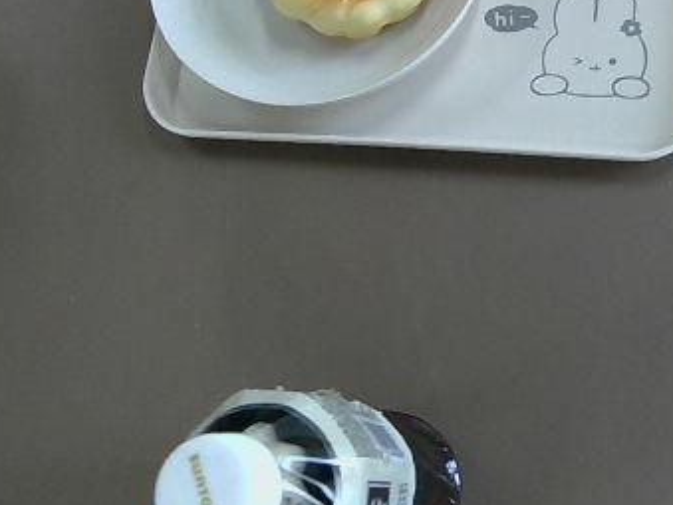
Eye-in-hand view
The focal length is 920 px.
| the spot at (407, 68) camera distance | 45.9 centimetres. |
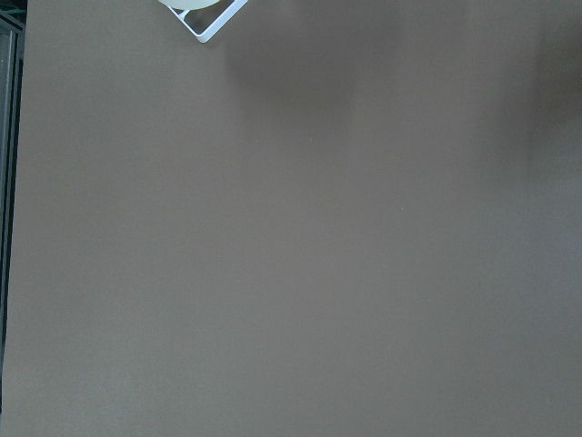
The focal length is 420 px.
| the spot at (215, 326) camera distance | 37.3 centimetres. |
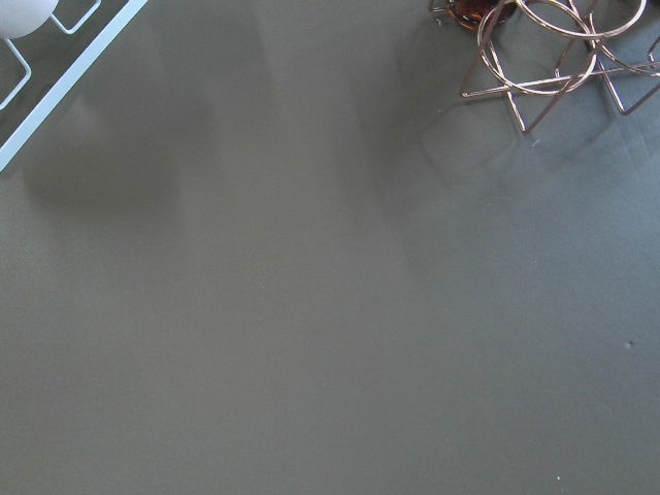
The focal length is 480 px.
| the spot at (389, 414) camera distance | 32.8 centimetres. |
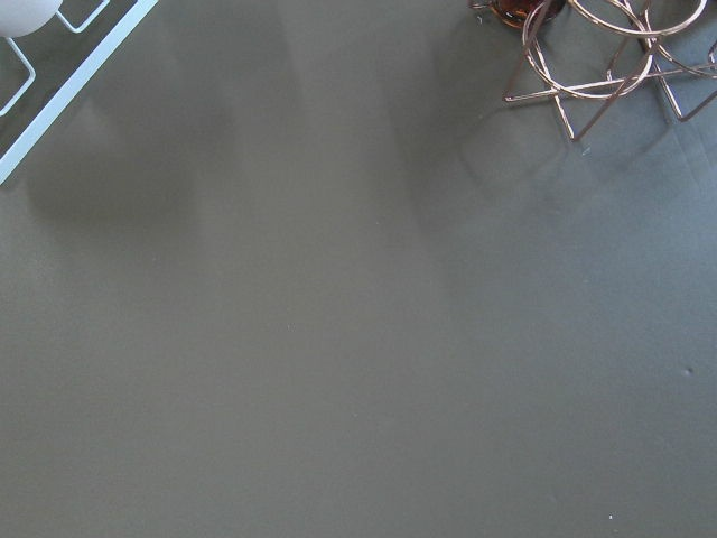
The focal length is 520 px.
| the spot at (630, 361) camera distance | 34.7 centimetres. |
